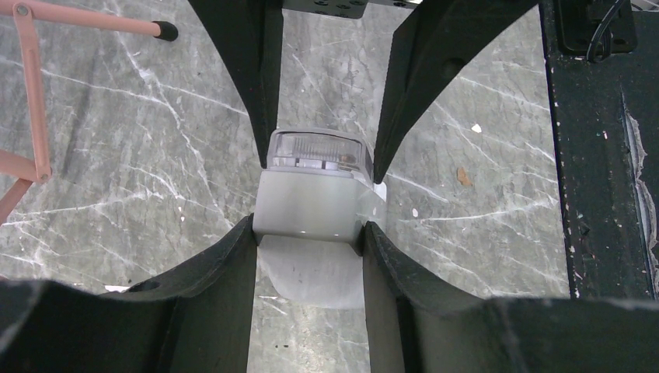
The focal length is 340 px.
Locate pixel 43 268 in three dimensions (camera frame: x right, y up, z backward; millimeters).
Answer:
(-284, -79, -330)

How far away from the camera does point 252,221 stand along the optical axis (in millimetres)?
133

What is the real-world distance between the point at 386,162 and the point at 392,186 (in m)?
0.17

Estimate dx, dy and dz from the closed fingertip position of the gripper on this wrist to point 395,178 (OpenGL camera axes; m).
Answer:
(0.071, 0.027, -0.176)

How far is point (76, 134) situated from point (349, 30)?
32.0 centimetres

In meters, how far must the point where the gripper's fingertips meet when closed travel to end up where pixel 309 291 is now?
0.03

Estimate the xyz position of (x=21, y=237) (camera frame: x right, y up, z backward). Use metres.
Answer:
(-0.314, -0.050, -0.339)

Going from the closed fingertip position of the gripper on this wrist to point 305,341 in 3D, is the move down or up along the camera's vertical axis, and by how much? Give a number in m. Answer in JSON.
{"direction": "down", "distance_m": 0.118}

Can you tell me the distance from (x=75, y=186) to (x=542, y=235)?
465mm

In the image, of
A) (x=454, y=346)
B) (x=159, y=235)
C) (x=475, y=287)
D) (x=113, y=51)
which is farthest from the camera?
(x=113, y=51)

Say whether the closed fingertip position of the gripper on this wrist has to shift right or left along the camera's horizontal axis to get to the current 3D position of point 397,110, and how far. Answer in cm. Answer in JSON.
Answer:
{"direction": "right", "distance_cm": 3.4}

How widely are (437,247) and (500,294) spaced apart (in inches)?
2.60

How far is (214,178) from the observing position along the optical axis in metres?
0.34

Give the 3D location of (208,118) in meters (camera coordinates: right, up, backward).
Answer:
(-0.128, 0.075, -0.356)

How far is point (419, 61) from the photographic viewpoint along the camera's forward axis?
0.371 ft

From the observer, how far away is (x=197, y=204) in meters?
0.33

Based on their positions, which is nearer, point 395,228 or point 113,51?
point 395,228

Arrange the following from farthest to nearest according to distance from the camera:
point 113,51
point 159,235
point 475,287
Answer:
point 113,51
point 159,235
point 475,287

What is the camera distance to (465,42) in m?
0.10

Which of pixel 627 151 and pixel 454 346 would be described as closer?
pixel 454 346

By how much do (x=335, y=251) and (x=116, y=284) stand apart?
0.28 metres

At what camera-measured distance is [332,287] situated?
0.16 m

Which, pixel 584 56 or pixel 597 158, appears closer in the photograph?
pixel 597 158

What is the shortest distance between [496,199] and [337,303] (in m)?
0.22

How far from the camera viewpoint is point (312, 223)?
12.0 cm

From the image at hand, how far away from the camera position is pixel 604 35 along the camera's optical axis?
33.2 centimetres

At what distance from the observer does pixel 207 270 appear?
88mm
